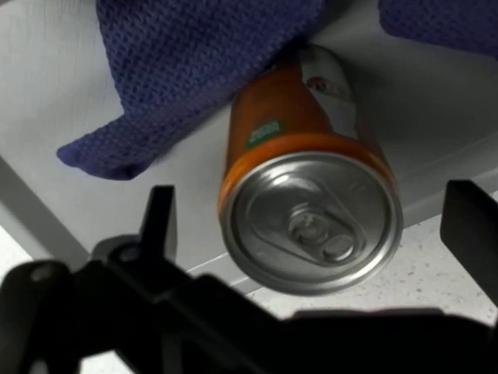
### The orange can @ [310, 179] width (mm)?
52 mm

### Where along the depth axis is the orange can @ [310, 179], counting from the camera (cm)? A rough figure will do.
14 cm

